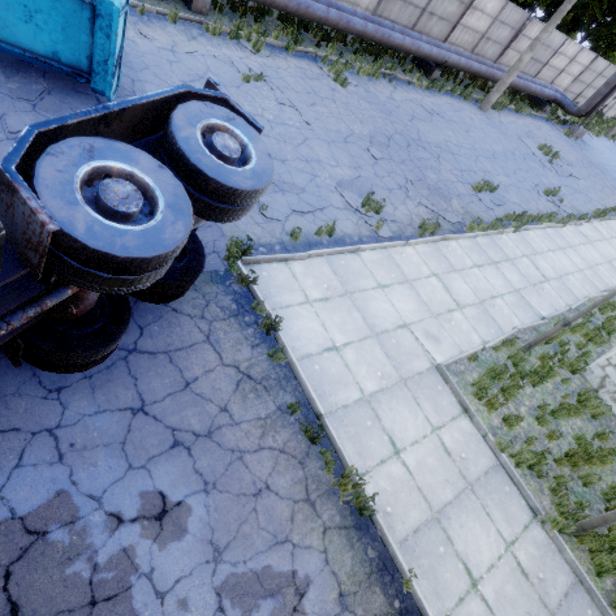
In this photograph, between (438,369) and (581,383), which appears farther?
(581,383)

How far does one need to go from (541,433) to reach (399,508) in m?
4.24

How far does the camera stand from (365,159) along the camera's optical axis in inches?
481

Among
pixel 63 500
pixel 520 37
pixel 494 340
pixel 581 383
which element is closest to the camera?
pixel 63 500

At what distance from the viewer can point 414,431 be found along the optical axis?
23.2ft

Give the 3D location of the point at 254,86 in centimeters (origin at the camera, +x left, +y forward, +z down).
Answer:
(151, 1176, -627)

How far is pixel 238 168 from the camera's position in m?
4.57

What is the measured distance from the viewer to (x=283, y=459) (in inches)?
226

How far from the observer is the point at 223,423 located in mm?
5655

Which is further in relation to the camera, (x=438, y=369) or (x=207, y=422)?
(x=438, y=369)

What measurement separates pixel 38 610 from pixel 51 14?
829cm

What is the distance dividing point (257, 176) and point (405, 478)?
4940 mm

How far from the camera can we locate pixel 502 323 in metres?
10.3

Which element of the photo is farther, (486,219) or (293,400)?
(486,219)

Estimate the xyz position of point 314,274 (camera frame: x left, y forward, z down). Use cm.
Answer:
(-13, 826, -67)

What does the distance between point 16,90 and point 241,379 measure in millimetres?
6703

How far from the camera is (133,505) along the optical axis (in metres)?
4.65

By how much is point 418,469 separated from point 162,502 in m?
3.93

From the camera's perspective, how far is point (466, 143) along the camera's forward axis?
680 inches

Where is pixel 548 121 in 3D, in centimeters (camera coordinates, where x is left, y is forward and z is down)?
(-1606, 2769, -1240)

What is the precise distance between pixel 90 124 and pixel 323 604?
226 inches

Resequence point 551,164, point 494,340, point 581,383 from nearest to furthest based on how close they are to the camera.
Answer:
point 494,340
point 581,383
point 551,164

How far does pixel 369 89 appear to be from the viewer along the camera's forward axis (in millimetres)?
15831
